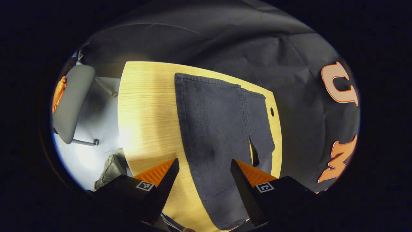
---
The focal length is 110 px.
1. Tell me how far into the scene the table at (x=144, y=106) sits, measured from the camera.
6.0 inches
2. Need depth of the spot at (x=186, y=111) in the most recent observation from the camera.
7.9 inches
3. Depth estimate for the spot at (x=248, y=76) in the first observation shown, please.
28.1 inches
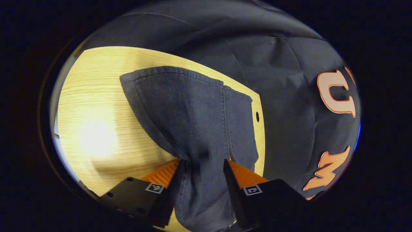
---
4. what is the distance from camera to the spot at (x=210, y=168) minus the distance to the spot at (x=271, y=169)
-13.9 inches
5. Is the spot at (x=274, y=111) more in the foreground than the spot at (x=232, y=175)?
no
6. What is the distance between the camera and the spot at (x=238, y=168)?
4.1 inches
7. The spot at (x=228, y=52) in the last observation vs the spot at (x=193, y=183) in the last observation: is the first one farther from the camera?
yes
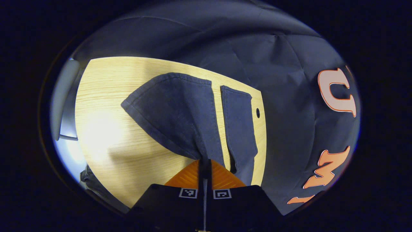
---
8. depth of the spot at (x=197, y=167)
4.8 inches
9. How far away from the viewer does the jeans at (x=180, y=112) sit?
7.6 inches
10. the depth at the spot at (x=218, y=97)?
12.0 inches
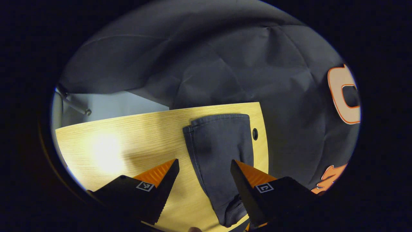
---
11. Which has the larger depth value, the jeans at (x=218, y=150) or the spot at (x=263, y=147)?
the spot at (x=263, y=147)
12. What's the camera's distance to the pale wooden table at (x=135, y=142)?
6.5 inches
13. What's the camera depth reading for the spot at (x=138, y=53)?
9.6 inches
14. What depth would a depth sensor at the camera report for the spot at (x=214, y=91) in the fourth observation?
24.1 inches
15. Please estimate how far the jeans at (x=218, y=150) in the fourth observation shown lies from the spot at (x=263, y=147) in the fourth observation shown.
13.6 inches
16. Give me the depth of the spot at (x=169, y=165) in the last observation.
4.8 inches
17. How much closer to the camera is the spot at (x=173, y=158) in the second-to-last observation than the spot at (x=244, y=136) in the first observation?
4.8 inches
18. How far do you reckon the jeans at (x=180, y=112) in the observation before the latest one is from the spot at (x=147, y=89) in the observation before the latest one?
3.2 inches
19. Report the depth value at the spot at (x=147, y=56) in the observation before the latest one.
17.7 inches
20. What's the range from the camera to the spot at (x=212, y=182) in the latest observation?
8.8 inches
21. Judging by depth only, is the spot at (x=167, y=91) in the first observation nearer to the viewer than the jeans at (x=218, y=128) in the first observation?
yes
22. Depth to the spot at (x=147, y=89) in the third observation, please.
6.0 inches
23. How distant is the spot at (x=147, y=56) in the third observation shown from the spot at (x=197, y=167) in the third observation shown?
27.8 inches
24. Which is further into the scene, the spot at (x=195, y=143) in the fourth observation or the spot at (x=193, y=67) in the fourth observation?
the spot at (x=193, y=67) in the fourth observation
